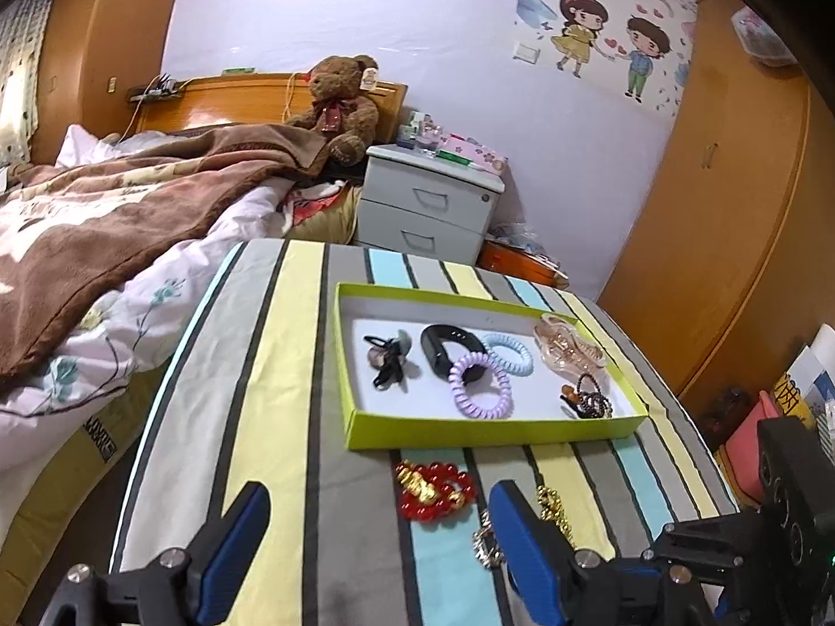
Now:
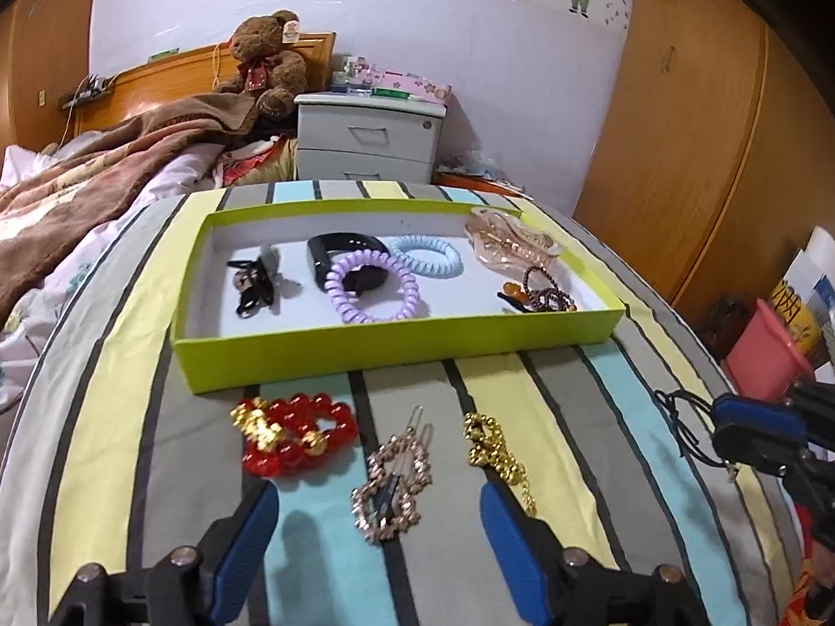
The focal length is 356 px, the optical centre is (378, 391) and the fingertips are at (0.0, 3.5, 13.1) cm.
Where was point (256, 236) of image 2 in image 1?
[374, 311]
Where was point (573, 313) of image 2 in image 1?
[611, 419]
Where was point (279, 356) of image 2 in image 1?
[423, 433]
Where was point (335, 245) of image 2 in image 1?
[443, 335]
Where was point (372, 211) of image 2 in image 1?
[466, 307]
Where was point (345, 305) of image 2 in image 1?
[462, 396]
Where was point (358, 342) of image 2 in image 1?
[475, 431]
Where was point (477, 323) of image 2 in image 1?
[554, 425]
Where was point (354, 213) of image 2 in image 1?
[453, 306]
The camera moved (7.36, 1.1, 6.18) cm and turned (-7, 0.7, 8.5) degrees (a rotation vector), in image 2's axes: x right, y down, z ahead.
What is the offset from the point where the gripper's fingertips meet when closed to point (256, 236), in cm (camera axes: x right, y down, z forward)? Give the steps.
Match in image 1: (374, 311)
Lens distortion: too large to triangulate
Depth by eye ≈ 24.7 cm
Right of the camera ≈ -9.5 cm
Down from the camera ≈ -12.0 cm
Offset = (right, down, depth) − fingertips = (-9.5, -12.0, 24.7) − (0.0, 3.5, 13.1) = (-9.5, -15.5, 11.6) cm
Between the fingers? no
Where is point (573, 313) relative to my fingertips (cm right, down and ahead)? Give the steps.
Match in image 1: (611, 419)
Lens distortion: too large to triangulate
Depth by eye ≈ 18.8 cm
Right of the camera ≈ 11.7 cm
Down from the camera ≈ -4.7 cm
Offset = (right, down, depth) − fingertips = (11.7, -4.7, 18.8) − (0.0, 3.5, 13.1) = (11.7, -8.2, 5.7) cm
Between the fingers? no
